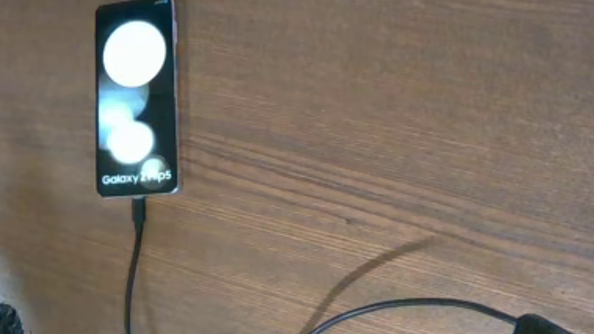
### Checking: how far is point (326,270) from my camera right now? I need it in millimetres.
376 millimetres.

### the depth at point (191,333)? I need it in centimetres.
38.5 centimetres.

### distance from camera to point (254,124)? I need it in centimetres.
Roughly 39.7 centimetres.

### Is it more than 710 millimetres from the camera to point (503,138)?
Nope.

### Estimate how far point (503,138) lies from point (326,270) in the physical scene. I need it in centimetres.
That's roughly 15.8 centimetres.

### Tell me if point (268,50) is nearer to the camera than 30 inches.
Yep.

